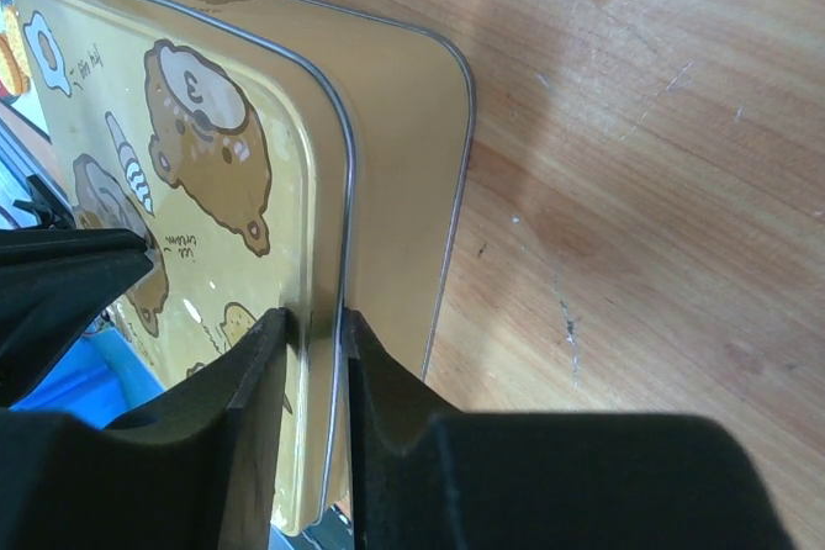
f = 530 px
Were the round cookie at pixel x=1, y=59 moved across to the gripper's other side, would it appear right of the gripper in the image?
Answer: yes
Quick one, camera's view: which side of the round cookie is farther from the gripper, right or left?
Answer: left
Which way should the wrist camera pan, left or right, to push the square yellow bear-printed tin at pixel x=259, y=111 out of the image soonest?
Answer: right
